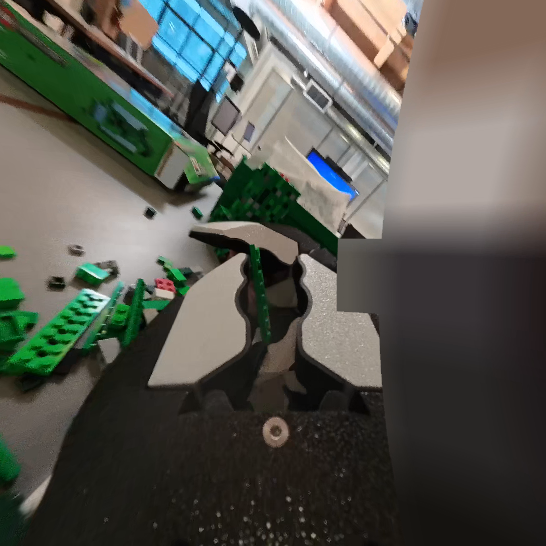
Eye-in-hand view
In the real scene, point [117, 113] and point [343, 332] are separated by 18.6 in, point to point.
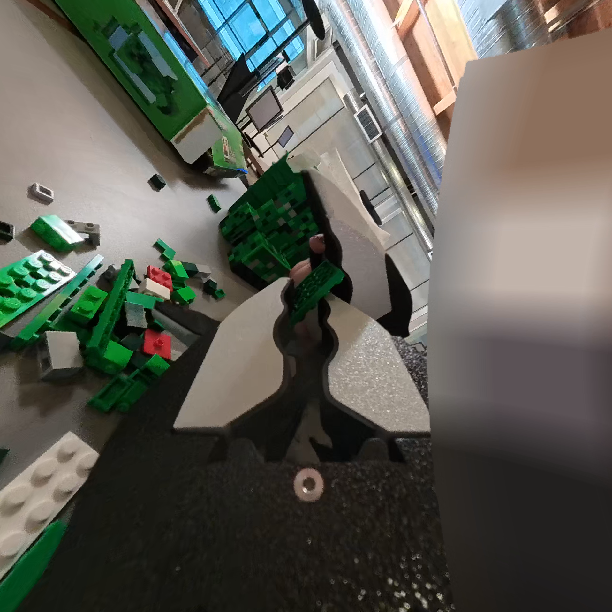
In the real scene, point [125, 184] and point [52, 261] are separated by 5.0 in, point to point.
